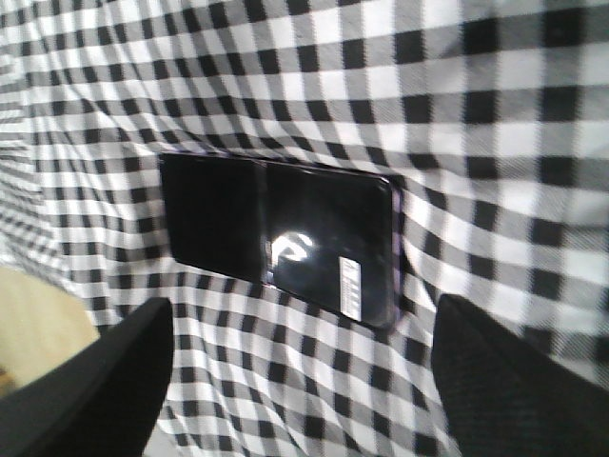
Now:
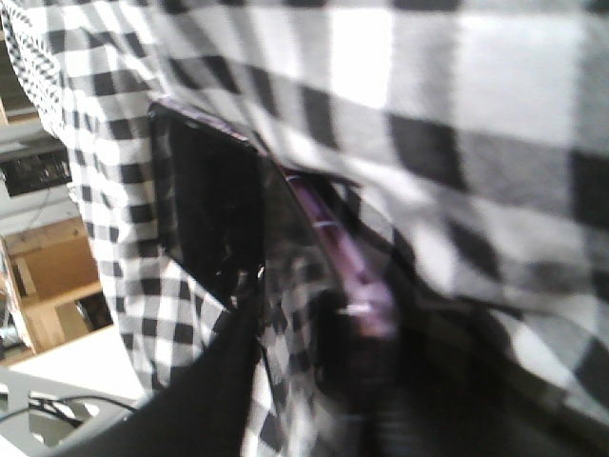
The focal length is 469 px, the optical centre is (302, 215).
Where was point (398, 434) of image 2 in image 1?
on the gripper
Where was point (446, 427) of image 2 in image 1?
on the gripper
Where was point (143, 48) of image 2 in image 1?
[137, 103]
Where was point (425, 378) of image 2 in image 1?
on the gripper
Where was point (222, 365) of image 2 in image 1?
on the gripper
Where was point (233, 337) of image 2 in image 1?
on the gripper
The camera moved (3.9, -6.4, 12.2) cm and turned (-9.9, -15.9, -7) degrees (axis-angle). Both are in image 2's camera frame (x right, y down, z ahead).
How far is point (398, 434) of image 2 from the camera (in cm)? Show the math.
In image 1: it moves with the camera, so can't triangulate
Depth: about 6.3 cm
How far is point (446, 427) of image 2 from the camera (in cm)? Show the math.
In image 1: it moves with the camera, so can't triangulate
Depth: about 6.5 cm
